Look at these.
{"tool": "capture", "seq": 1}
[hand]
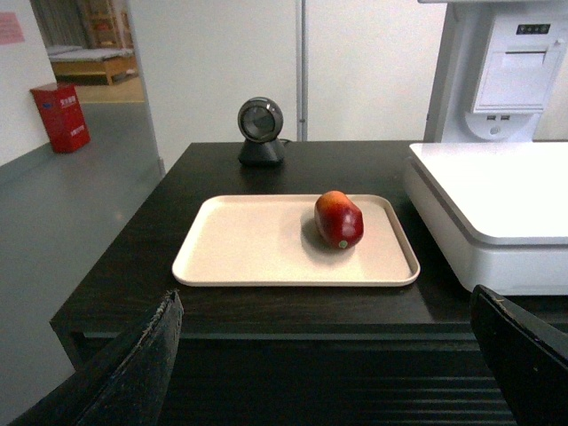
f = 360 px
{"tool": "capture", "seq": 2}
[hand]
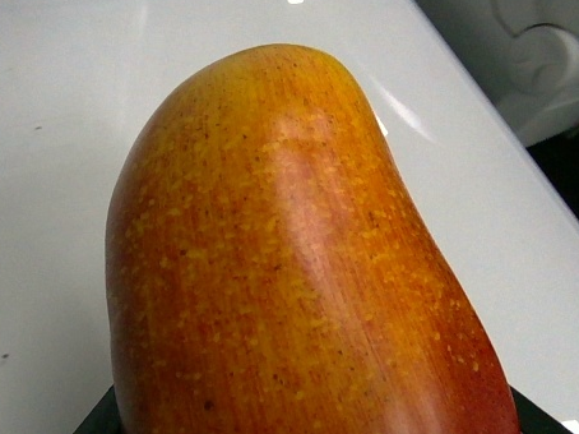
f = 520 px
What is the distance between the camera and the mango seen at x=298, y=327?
0.060 metres
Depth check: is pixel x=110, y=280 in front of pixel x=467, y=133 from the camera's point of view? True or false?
True
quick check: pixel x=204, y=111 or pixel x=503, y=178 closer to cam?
Pixel x=204, y=111
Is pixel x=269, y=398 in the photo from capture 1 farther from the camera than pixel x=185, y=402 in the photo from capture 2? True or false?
True
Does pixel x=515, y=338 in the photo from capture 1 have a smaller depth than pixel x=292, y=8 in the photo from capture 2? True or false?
True
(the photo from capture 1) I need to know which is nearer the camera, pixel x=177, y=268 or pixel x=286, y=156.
Pixel x=177, y=268
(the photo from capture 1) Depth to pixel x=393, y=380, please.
0.398 metres
